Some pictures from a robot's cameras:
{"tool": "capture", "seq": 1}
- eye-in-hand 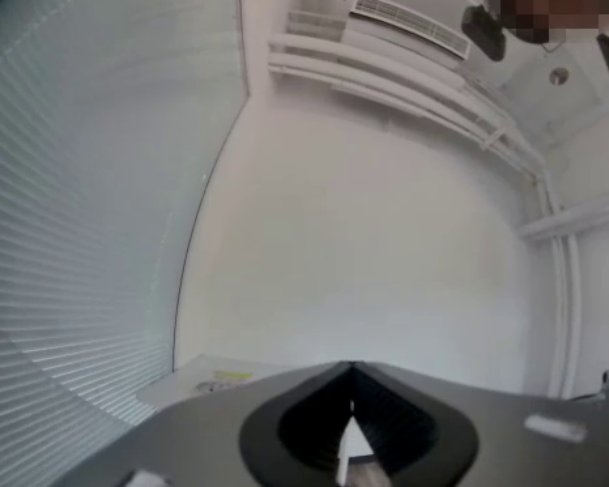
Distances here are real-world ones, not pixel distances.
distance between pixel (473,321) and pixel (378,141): 5.3 feet
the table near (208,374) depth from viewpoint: 2.5 feet
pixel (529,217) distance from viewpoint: 4.4 feet
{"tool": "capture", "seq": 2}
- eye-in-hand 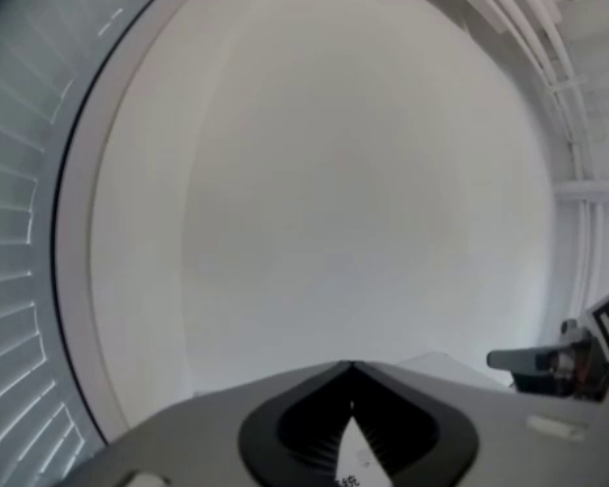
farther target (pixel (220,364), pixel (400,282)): pixel (400,282)
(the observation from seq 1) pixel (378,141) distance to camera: 4.9 feet
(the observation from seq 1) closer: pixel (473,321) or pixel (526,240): pixel (473,321)
